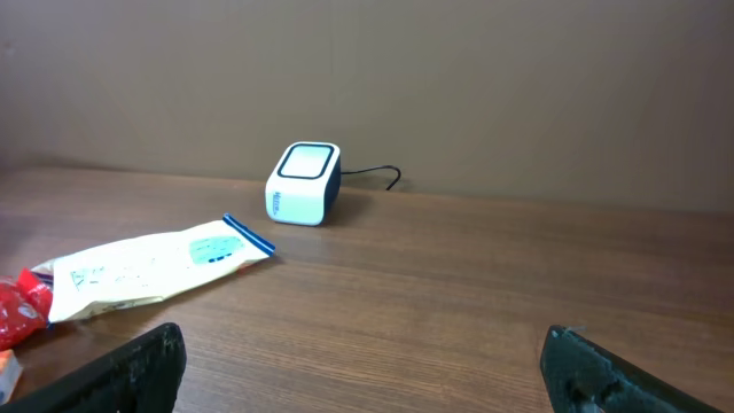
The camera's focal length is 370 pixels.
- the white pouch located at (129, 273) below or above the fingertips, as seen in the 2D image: above
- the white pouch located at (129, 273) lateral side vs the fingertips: left
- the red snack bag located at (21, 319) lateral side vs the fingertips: left
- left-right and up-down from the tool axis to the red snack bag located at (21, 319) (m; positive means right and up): -0.31, -0.16
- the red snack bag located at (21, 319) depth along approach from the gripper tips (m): 0.19
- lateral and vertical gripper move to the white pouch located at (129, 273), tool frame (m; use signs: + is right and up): -0.24, -0.15
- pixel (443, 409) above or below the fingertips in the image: below
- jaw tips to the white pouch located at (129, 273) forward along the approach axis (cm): 24
